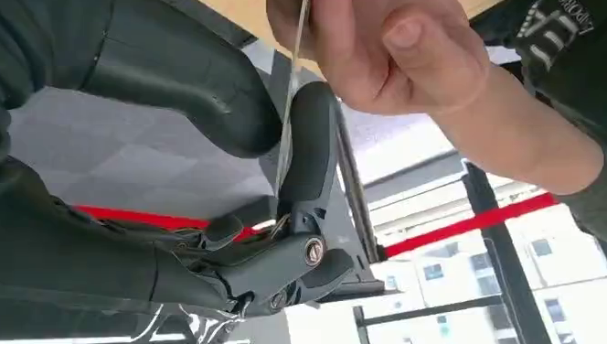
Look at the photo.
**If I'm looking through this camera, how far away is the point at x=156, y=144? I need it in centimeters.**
223.4 cm from the camera.

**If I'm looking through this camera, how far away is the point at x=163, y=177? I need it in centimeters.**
267.5 cm from the camera.

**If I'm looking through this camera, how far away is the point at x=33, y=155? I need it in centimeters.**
209.7 cm from the camera.

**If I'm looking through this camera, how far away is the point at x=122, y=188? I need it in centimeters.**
272.8 cm from the camera.

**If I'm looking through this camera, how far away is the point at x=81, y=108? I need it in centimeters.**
178.6 cm from the camera.

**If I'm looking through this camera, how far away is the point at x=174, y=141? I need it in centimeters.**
224.0 cm from the camera.

